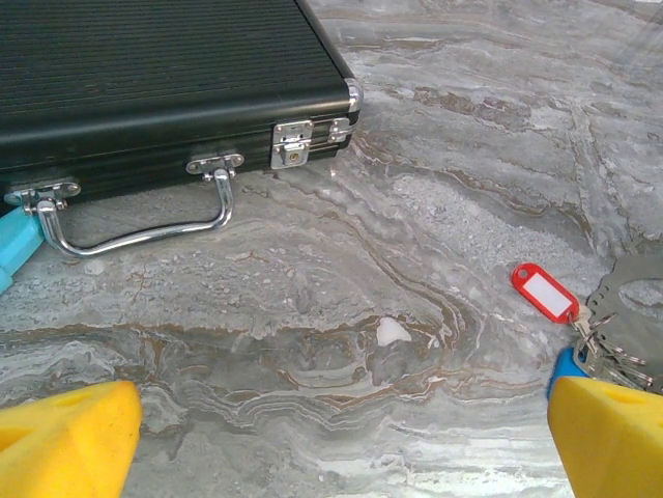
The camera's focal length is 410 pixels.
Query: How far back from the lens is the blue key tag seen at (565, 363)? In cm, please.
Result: 26 cm
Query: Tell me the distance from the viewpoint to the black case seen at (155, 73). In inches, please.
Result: 9 in
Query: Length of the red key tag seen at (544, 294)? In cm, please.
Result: 5 cm
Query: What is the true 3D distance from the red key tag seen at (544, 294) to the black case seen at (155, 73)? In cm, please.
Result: 29 cm
